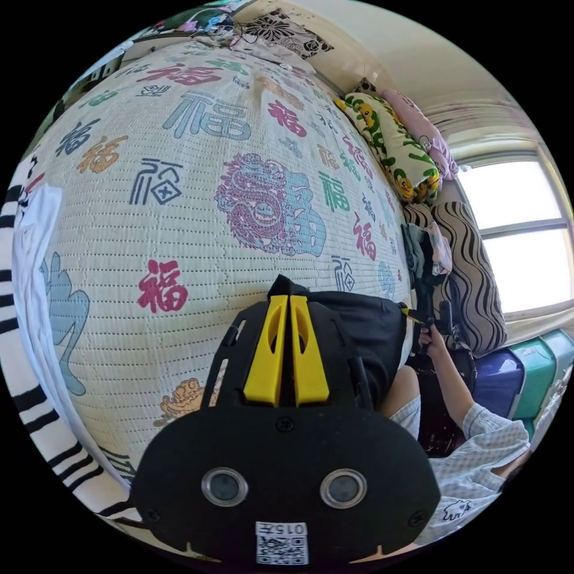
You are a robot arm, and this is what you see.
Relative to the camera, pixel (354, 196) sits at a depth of 14.1 in.
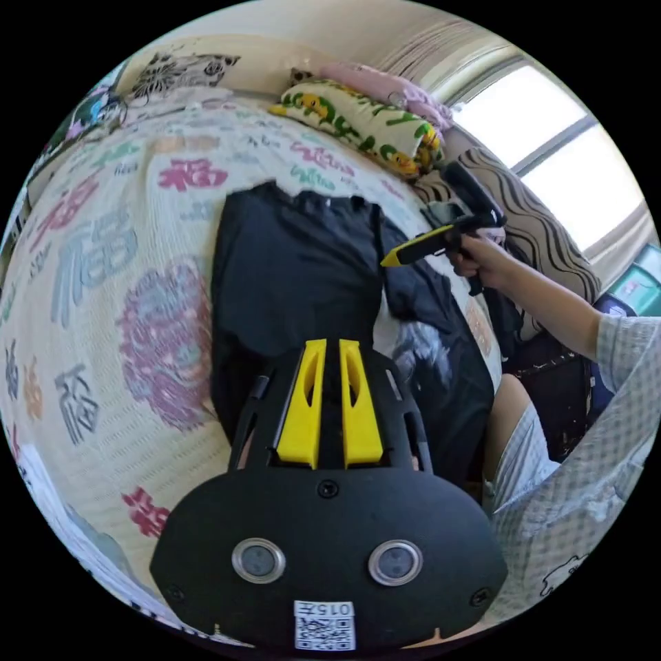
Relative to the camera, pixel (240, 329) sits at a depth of 6.2 in.
